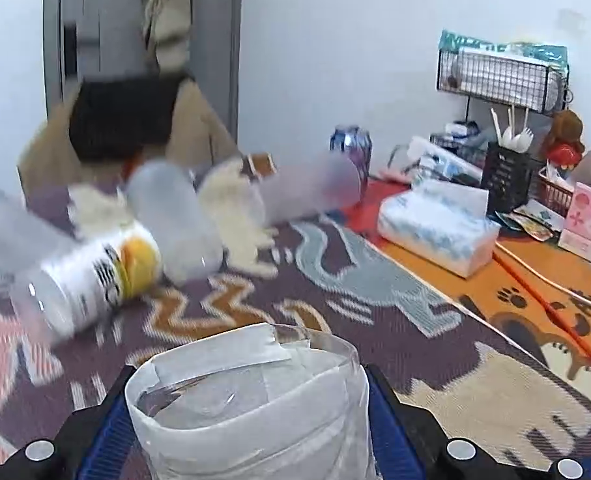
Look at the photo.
<question>What's the straight distance from the point at x=224, y=45 over to the point at x=549, y=308 (centimetres)? Return JSON.</question>
<answer>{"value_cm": 175.8}</answer>
<question>What's the straight distance from the point at x=468, y=411 over to the point at x=296, y=98 (centimetres)? Return JSON.</question>
<answer>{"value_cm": 141.1}</answer>
<question>What's the straight distance from the point at x=100, y=162 over to the point at x=93, y=467 (centimetres)? Return JSON.</question>
<answer>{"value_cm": 100.9}</answer>
<question>Is the point at x=93, y=467 more distant from the camera than 4 centimeters? Return JSON.</question>
<answer>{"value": true}</answer>
